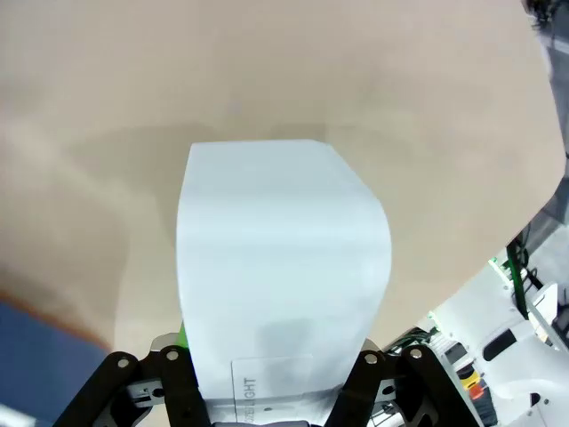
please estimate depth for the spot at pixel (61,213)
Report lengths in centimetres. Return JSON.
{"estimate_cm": 15.7}
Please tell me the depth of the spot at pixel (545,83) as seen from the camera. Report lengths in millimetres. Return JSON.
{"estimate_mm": 179}
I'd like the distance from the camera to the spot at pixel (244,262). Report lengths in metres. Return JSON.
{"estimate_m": 0.061}
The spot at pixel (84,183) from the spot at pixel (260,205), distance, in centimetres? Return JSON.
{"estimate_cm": 13.6}
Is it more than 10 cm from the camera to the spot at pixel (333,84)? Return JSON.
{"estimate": true}
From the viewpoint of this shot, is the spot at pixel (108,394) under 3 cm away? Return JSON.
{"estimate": false}
